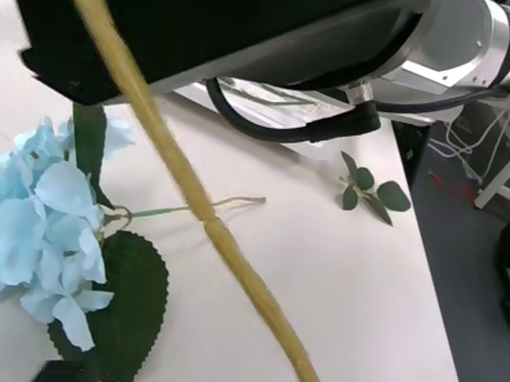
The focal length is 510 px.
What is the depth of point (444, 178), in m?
2.90
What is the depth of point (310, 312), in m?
0.48
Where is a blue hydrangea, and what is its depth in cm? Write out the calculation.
Location: (51, 223)
Endpoints: (56, 132), (56, 319)
Span in pixels = 319 - 132 = 187 px
Real span ≈ 12.5 cm
Distance = focal length × real span / span in pixels = 510 × 12.5 / 187 = 34.1 cm
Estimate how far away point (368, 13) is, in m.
0.10
